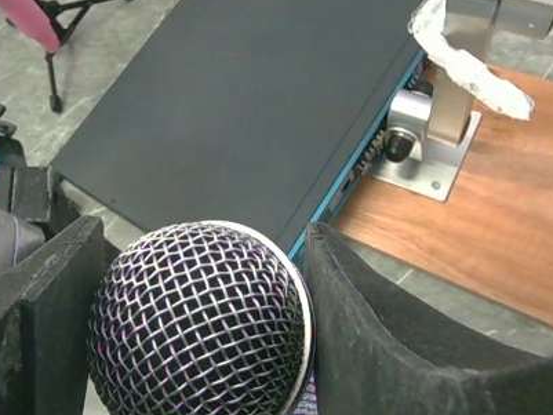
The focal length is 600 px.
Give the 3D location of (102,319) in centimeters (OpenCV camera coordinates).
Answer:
(-3.6, 2.3, 12.2)

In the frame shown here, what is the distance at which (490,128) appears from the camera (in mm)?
577

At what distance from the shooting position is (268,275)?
124 mm

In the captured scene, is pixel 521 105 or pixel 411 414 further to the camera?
pixel 521 105

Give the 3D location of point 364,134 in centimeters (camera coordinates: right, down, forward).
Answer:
(7.9, -6.7, 54.9)

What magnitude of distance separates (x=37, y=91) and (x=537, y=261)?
0.60m

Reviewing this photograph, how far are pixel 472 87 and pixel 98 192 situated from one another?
377 millimetres

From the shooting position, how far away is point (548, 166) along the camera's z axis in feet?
1.81

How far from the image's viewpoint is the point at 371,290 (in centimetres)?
10.1

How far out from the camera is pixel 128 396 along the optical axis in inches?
4.60

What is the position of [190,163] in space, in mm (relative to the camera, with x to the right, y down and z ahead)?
(-85, -44, 582)

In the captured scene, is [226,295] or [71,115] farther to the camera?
[71,115]

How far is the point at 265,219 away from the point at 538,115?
27.5 cm

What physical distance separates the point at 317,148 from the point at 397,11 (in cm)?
16.9

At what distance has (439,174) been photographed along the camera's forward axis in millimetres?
567

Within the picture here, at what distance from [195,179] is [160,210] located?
0.04 meters

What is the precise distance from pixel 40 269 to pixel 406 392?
69mm

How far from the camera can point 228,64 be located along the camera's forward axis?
2.035 ft

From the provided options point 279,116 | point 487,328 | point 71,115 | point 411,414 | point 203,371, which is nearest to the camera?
point 411,414

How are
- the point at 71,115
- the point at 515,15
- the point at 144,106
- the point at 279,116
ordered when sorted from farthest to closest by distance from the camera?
the point at 71,115, the point at 144,106, the point at 279,116, the point at 515,15

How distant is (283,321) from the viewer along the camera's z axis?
0.398 feet

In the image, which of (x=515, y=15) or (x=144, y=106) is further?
(x=144, y=106)

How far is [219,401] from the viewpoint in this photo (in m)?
0.12
